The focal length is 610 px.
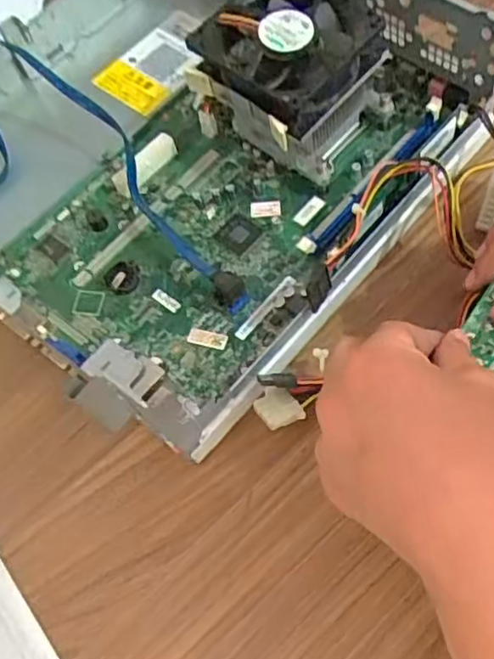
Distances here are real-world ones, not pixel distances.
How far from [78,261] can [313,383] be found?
0.19 m

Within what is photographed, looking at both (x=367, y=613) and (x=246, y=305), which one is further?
(x=246, y=305)

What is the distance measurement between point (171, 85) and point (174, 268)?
0.17 m

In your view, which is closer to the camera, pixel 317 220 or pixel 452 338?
pixel 452 338

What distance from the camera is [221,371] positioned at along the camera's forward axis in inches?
15.26

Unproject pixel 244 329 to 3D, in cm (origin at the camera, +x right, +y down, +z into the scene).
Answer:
(0.2, 0.3, 40.0)

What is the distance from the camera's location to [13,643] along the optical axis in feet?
1.09

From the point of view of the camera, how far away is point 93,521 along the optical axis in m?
0.36

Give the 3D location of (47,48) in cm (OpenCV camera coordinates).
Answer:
(-14.1, -20.1, 53.8)

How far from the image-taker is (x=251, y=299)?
15.99 inches

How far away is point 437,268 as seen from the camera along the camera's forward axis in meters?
0.41

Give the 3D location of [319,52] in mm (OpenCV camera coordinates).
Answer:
(51, -168, 417)

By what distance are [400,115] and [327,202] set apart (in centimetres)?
9.2

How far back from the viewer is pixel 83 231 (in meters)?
0.46

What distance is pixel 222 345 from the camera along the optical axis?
15.65 inches

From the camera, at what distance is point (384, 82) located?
48.2 centimetres

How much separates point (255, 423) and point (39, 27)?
345 millimetres

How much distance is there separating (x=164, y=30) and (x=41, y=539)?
39.8 cm

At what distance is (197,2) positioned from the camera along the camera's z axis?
546 millimetres

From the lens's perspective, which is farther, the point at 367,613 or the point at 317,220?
the point at 317,220

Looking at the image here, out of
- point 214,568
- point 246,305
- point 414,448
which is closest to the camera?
point 414,448

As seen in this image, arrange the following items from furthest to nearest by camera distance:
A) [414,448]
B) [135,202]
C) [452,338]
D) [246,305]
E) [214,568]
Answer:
[135,202] > [246,305] > [214,568] > [452,338] > [414,448]

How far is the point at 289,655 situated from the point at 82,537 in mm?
138
